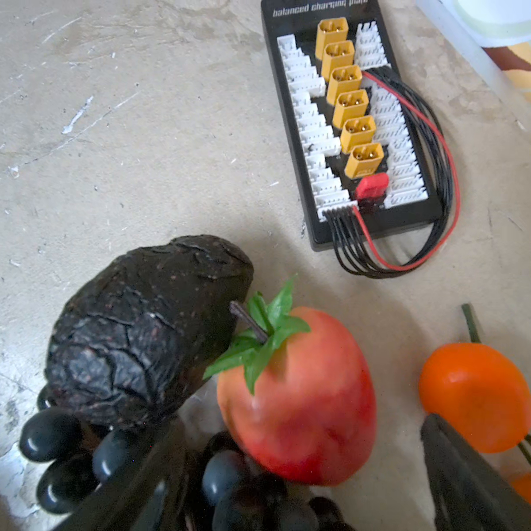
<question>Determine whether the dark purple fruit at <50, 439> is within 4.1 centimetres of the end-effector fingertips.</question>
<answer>no</answer>
